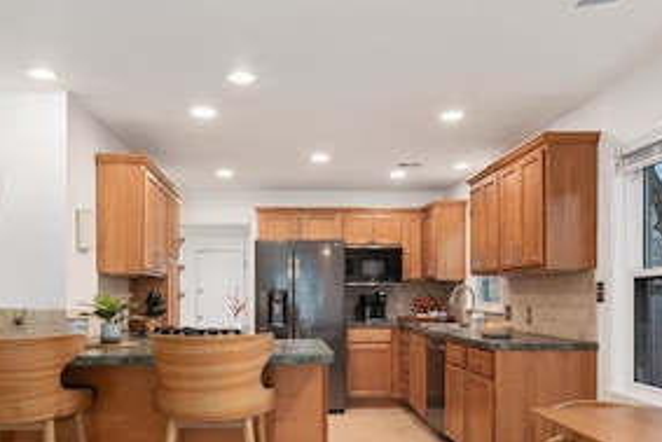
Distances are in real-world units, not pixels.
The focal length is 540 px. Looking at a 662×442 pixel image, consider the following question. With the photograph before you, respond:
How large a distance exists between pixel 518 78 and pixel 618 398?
77.7 inches

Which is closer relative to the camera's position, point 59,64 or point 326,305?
point 59,64

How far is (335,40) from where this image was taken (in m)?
2.89

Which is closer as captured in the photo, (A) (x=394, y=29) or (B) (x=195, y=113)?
(A) (x=394, y=29)

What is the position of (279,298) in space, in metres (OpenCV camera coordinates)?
(-0.56, 0.86, 5.65)

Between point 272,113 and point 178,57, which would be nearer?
point 178,57

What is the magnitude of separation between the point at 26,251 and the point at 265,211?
3.20 meters

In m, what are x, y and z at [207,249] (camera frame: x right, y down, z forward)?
(-1.62, 0.42, 6.93)

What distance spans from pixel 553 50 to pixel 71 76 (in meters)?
2.65

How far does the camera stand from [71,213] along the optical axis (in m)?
3.46

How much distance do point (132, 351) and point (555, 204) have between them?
108 inches

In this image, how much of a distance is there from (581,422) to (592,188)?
206 cm

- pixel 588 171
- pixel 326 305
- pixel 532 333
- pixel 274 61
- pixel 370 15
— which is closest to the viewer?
pixel 370 15

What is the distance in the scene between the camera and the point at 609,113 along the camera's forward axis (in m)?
3.62

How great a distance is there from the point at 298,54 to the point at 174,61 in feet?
2.22

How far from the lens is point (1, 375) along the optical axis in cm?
207

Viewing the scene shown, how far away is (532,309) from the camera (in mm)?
4448

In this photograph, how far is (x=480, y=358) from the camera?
144 inches

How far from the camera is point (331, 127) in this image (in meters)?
4.30

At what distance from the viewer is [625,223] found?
3480 mm

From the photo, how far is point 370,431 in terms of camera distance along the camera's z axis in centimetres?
471

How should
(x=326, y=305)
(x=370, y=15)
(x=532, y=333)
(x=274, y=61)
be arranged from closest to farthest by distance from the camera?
(x=370, y=15) < (x=274, y=61) < (x=532, y=333) < (x=326, y=305)

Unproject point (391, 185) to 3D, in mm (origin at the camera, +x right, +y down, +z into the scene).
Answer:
(664, -325, 6427)
